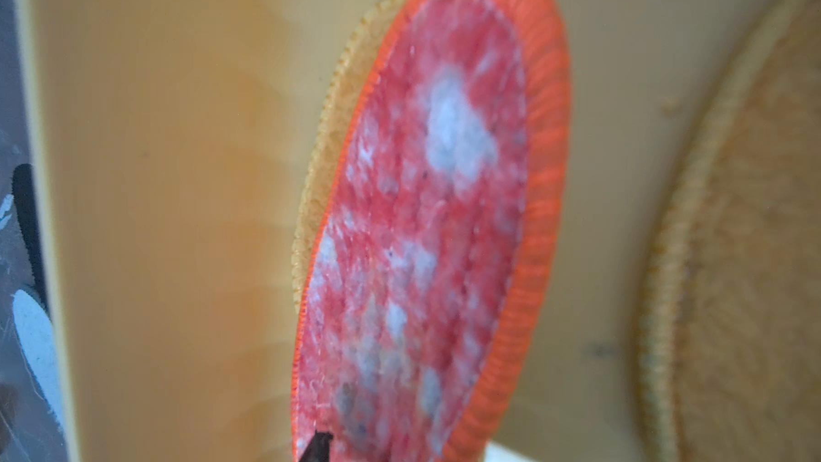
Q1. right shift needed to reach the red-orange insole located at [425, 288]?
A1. Yep

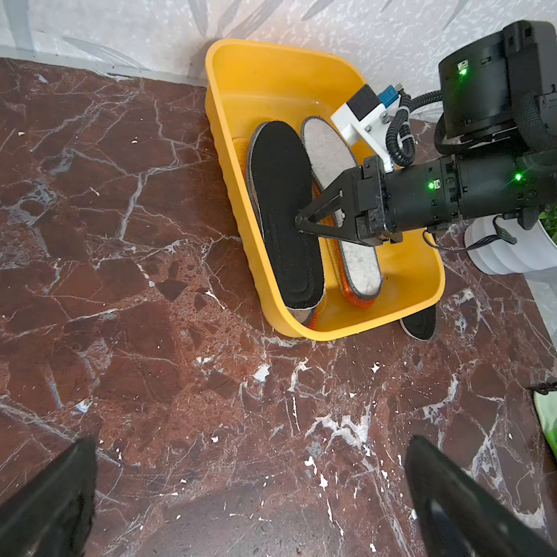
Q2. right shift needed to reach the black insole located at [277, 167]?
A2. Yep

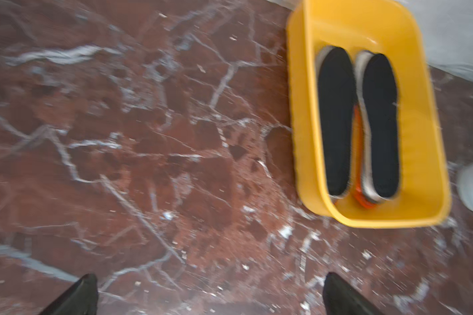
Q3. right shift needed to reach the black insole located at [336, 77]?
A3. Yep

